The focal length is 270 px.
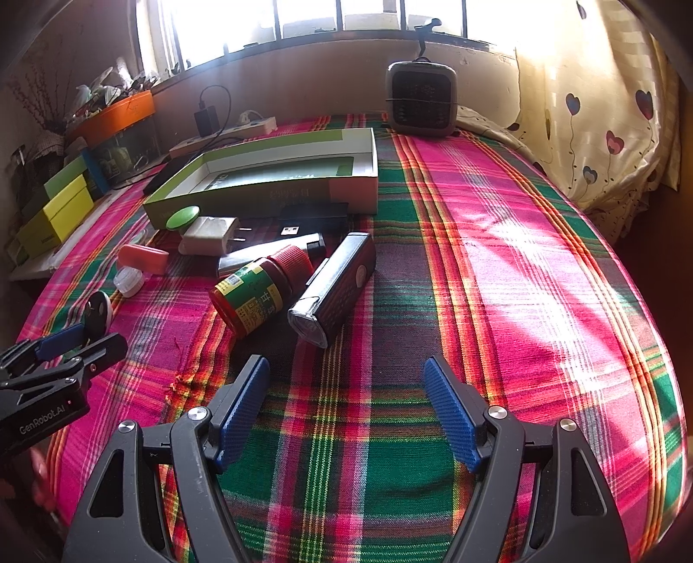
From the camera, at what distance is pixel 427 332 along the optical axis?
0.136 meters

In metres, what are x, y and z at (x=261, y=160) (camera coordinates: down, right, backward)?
(-0.175, -0.111, -0.315)

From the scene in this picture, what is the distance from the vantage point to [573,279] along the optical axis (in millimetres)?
149

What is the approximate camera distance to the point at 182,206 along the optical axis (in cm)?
21.4

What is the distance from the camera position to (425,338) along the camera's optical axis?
0.134 m

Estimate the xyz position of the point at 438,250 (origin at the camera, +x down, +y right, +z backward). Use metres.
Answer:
(-0.028, 0.066, -0.178)

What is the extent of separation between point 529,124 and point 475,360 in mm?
596

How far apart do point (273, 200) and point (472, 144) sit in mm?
353

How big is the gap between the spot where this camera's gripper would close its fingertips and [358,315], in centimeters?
3.0

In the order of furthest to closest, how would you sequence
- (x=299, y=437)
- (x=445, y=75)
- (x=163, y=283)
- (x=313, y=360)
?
(x=445, y=75)
(x=163, y=283)
(x=313, y=360)
(x=299, y=437)

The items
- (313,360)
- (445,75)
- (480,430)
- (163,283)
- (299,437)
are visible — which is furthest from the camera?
(445,75)

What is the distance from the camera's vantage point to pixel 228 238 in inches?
7.33

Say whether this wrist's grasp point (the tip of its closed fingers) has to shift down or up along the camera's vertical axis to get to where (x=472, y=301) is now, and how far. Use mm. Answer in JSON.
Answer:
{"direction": "up", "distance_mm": 30}

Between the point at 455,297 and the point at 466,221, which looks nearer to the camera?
the point at 455,297

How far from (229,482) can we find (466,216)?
24.6 centimetres

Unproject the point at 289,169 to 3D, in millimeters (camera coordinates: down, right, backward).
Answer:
(-143, -66, -289)

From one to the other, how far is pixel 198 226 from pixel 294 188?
84 millimetres

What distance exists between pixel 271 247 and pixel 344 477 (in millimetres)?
146

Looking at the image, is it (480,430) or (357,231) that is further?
(357,231)

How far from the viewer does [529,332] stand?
0.127 m

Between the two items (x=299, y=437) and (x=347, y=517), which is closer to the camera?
(x=347, y=517)

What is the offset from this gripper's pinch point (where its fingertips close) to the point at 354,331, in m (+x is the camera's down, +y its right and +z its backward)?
(-0.015, 0.004, -0.011)

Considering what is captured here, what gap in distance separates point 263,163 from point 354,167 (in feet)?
0.424

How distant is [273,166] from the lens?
0.996ft

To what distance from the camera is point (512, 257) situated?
16.9cm

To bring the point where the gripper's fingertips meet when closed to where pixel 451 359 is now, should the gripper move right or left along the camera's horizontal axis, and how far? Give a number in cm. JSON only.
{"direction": "right", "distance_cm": 5.3}

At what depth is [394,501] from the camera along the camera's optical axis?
82 millimetres
